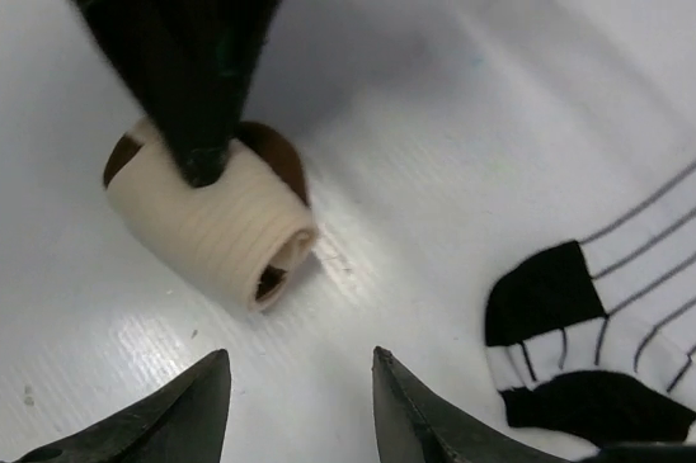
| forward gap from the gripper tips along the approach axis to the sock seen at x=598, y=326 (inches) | 2 |
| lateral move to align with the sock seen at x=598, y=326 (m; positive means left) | -0.13 |
